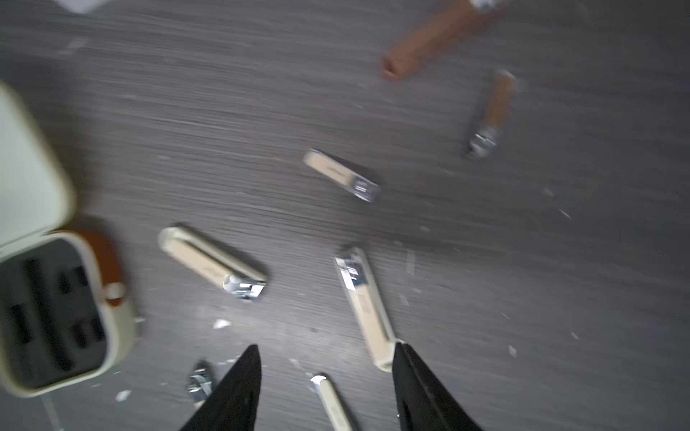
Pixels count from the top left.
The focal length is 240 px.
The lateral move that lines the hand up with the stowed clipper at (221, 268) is 3.5 inches left.
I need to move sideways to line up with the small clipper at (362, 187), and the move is 0.7 inches right.
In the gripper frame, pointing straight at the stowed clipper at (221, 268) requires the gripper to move down.
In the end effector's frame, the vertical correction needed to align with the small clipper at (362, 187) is 1.1 inches up.
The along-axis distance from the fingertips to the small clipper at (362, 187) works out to 4.1 inches.
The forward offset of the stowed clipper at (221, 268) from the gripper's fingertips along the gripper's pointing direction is 3.3 inches.
